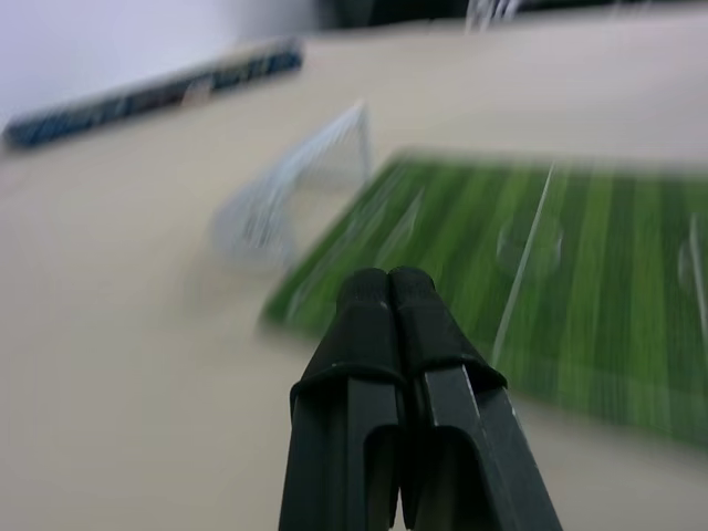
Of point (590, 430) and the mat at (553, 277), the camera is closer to point (590, 430).
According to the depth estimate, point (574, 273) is 207mm from the camera.
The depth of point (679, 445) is 138mm.
